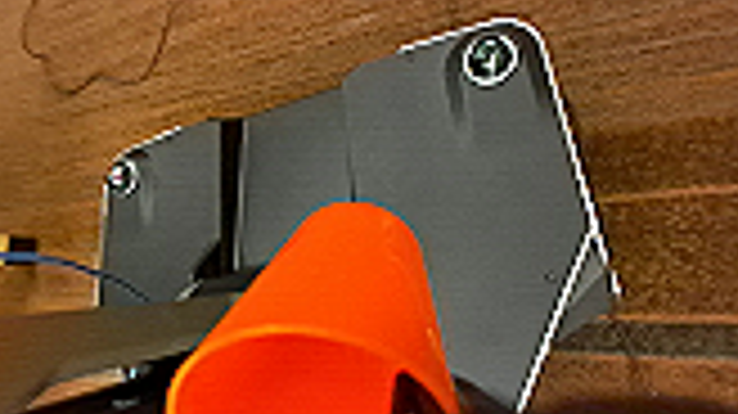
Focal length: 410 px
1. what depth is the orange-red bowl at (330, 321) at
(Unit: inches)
3.6 inches or so.
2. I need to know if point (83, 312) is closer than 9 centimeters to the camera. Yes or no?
no
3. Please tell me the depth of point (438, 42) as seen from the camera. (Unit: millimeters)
About 459 millimeters from the camera.
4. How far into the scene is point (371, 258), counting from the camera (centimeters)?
Point (371, 258) sits about 13.1 centimeters away.
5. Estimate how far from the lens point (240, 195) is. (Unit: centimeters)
Roughly 56.3 centimeters.
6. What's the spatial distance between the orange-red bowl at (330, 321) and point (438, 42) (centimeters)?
Close to 43.3 centimeters.
